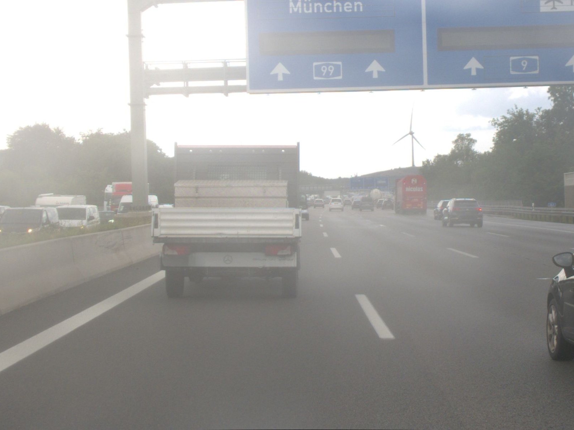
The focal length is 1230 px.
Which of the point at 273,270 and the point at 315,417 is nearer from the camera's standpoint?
the point at 315,417

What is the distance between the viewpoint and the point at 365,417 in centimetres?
874

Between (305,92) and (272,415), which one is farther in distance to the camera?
(305,92)

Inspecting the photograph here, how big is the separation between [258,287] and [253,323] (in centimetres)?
169

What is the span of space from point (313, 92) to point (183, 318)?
30430 mm

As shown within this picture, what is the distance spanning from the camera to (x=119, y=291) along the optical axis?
66.7 ft

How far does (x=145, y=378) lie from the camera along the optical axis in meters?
10.4

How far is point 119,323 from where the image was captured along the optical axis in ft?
49.8

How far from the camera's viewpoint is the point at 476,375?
1065 centimetres

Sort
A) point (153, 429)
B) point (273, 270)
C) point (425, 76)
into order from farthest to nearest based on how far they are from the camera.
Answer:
point (425, 76), point (273, 270), point (153, 429)

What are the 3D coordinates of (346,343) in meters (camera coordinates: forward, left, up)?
(13.15, -0.63, -1.37)

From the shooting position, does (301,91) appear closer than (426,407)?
No

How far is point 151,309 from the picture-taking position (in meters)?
16.6

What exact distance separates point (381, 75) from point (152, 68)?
347 inches

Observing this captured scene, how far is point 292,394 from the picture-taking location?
9.66 m

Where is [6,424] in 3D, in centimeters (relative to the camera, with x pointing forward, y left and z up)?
(830, 188, -140)

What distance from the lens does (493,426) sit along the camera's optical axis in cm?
834

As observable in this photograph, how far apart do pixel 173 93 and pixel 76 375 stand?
3605 centimetres

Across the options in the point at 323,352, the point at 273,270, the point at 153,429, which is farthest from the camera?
the point at 273,270

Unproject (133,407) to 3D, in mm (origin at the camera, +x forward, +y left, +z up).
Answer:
(9023, 1125, -1399)

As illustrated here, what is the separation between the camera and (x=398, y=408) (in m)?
9.10

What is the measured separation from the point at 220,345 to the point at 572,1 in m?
35.4

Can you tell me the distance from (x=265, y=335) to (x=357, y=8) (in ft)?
108
